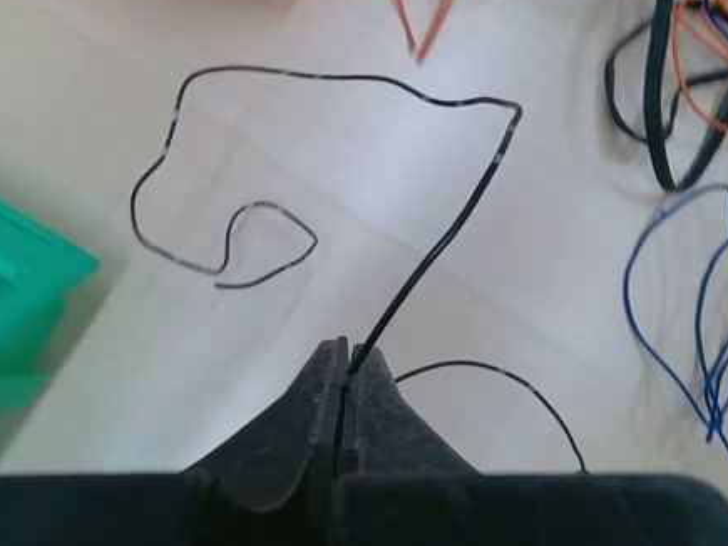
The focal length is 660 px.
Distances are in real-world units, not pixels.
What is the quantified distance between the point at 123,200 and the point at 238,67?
2.94 inches

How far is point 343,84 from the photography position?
11.21 inches

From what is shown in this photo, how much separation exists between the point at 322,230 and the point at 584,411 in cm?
13.5

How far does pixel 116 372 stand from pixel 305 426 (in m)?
0.197

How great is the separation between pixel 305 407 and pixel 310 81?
211mm

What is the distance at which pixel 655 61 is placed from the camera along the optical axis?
10.02 inches

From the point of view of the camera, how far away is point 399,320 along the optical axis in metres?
0.275

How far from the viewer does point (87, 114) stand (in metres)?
0.277

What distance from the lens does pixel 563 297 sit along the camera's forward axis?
0.280 m

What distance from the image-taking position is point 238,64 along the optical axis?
283 mm

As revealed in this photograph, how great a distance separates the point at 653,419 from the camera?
277 millimetres

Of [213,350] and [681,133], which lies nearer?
[213,350]

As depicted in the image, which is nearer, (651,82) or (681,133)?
(651,82)

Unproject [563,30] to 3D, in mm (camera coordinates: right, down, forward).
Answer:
(90, -109, 294)

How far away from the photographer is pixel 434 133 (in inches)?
11.21

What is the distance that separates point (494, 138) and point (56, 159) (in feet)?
0.610

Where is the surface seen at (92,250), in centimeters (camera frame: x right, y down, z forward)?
(-11.2, -0.9, 27.1)

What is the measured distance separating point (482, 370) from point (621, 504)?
0.248m

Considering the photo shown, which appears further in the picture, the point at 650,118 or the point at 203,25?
the point at 203,25

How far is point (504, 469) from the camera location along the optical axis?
0.271 m

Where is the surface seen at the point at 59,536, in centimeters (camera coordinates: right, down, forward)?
(-1.5, 1.3, 3.2)
